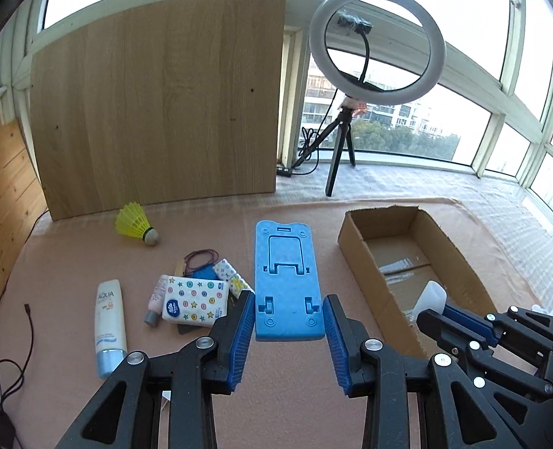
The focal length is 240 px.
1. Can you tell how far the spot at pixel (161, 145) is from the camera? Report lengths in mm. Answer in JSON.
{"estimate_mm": 385}
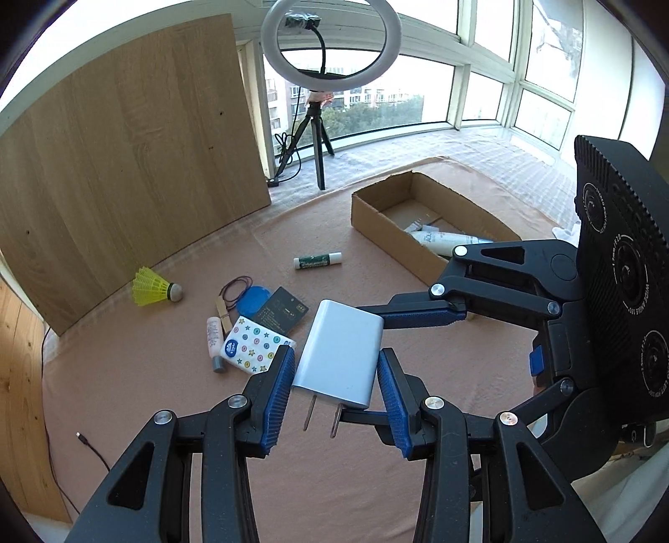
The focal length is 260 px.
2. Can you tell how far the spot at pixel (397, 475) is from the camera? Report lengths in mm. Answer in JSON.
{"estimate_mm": 202}
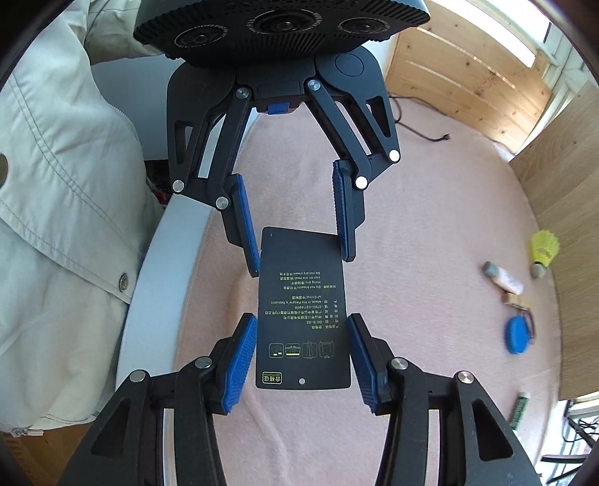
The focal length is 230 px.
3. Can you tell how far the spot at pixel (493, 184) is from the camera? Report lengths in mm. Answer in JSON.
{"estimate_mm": 301}
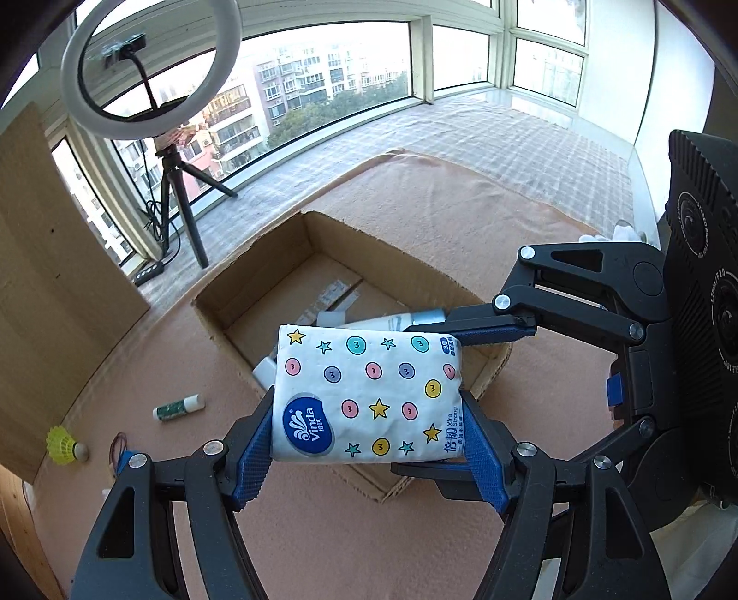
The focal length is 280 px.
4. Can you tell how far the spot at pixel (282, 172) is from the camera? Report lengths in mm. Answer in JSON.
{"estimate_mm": 510}
